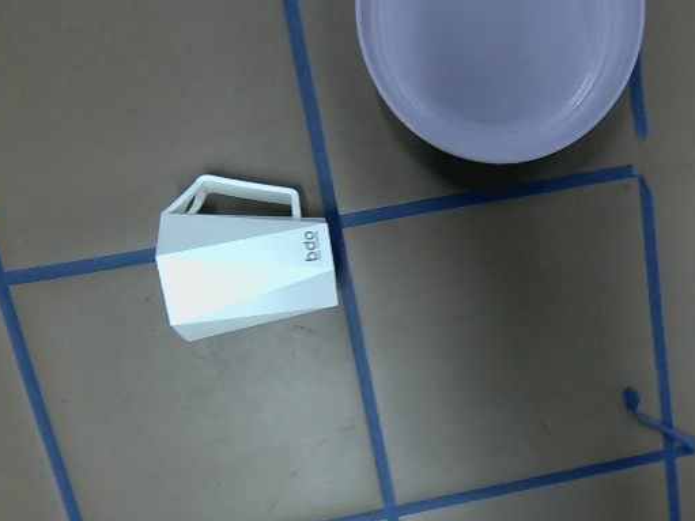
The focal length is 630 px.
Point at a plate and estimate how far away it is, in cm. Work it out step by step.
Position in the image: (497, 80)
Endpoints: (374, 81), (626, 81)
Size in the image = 626 - 374 = 252 px
Actual size ≈ 17.9 cm
Distance from the camera = focal length × actual size / size in the image = 630 × 17.9 / 252 = 44.8 cm
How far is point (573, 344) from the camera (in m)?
0.509
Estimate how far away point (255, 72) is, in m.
0.439
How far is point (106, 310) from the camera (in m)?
0.459
